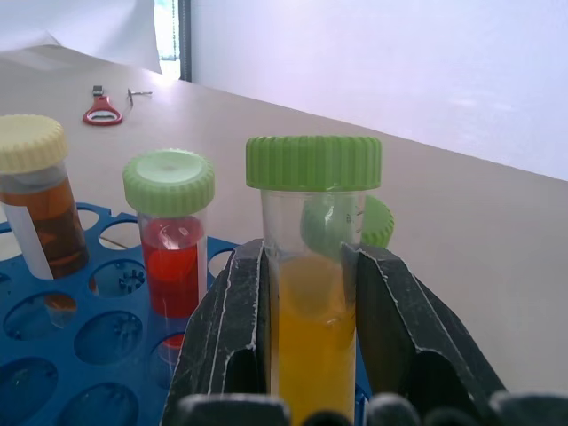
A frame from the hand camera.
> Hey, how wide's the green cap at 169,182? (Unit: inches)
1.3
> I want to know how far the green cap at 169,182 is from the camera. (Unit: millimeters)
124
